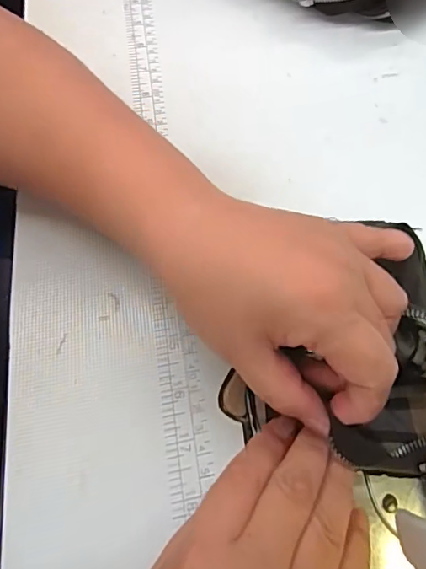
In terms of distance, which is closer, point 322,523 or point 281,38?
point 322,523

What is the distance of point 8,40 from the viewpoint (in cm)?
27.8

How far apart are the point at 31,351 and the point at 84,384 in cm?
3.6

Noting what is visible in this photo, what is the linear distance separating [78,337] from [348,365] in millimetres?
156

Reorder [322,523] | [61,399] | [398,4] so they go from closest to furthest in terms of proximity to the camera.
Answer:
[322,523], [61,399], [398,4]

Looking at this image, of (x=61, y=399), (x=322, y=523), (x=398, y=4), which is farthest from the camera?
(x=398, y=4)

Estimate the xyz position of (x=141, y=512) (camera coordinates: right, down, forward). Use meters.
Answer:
(-0.031, 0.102, 0.271)

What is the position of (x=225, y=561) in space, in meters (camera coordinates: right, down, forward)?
(0.007, 0.097, 0.210)

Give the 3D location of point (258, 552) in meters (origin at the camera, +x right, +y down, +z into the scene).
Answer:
(0.020, 0.096, 0.214)

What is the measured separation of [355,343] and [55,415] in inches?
6.44

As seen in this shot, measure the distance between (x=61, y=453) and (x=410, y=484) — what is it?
17.5cm

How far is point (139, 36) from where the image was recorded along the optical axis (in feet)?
1.201

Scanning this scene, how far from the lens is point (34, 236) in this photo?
0.316 meters

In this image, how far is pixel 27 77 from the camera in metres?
0.266

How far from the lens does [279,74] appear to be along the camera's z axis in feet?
1.160

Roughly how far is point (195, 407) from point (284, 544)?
85 mm

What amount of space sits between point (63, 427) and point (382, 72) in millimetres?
321

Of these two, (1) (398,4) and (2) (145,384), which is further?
(1) (398,4)

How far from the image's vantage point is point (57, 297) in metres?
0.305

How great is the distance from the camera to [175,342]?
29.4 centimetres

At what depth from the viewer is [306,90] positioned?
35.0 centimetres

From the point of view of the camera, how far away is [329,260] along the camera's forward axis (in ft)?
0.714

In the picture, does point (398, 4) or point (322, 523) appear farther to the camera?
point (398, 4)
